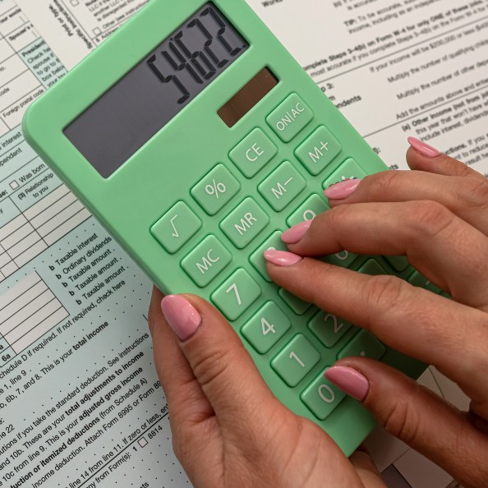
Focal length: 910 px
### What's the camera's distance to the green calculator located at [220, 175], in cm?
About 31.3 cm

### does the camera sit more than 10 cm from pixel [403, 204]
Yes

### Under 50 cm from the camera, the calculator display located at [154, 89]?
Yes

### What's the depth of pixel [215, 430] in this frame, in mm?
About 305 mm

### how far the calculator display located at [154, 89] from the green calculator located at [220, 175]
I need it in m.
About 0.037 m

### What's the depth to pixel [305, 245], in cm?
About 31.0 cm

